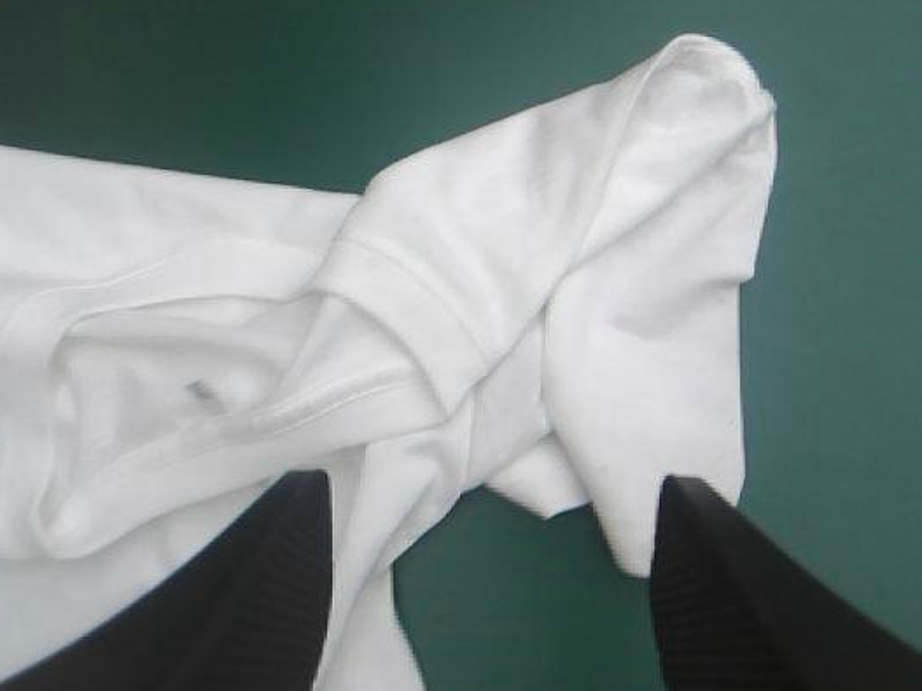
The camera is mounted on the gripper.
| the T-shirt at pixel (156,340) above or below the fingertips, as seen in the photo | above |
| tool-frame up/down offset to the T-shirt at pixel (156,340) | 48 millimetres down |
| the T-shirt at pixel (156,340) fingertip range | 225 millimetres |
